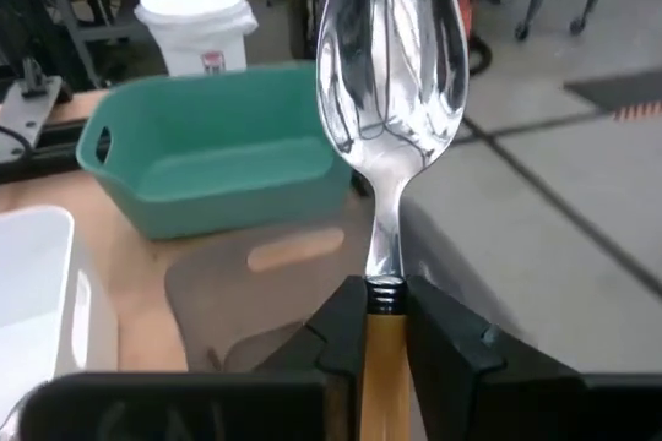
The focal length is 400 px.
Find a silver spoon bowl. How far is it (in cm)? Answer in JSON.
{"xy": [392, 47], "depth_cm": 11.6}
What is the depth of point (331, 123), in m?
0.11
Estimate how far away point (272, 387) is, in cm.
3.5
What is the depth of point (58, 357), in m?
0.16
